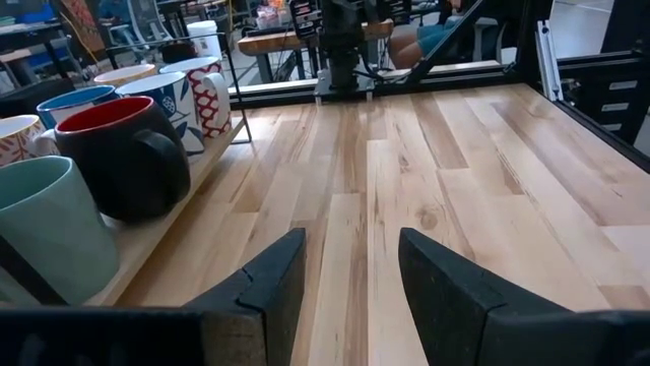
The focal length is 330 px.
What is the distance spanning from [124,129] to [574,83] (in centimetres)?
74.2

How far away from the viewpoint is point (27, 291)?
22.2cm

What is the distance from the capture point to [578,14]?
115.11 inches

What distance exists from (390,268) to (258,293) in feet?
0.846

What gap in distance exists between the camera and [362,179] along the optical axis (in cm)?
43.8

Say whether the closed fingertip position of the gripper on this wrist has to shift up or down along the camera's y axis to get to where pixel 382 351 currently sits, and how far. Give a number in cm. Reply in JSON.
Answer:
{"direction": "down", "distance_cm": 10.2}

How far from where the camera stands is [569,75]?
614 mm

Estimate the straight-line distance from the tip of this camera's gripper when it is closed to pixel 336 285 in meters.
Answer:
0.201

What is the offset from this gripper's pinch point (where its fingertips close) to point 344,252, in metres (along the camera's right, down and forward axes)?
(0.007, 0.047, 0.220)

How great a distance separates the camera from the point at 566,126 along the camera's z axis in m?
0.484

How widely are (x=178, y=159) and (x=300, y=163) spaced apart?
8.70 inches

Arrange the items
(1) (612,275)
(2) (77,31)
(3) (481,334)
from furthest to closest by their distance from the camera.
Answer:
(2) (77,31) → (1) (612,275) → (3) (481,334)

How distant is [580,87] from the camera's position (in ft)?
2.042

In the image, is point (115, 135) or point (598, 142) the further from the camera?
point (598, 142)

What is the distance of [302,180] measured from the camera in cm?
45.6

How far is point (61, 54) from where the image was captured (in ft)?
13.284

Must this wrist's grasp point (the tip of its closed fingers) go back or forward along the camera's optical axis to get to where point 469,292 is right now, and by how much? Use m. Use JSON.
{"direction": "back", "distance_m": 0.045}

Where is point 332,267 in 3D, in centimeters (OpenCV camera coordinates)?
(0.5, 7.8, 31.5)

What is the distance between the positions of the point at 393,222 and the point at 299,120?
0.356 m

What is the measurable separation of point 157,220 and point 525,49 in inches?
27.23

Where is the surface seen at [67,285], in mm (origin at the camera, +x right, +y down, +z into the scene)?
(-195, 74, 245)

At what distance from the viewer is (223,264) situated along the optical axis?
1.109ft

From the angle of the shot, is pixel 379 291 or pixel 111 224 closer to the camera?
pixel 379 291

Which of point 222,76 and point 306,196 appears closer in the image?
point 306,196

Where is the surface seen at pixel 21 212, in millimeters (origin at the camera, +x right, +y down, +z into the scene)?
(-195, 17, 208)

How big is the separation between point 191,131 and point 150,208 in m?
0.144

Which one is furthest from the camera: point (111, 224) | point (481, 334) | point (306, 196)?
point (306, 196)
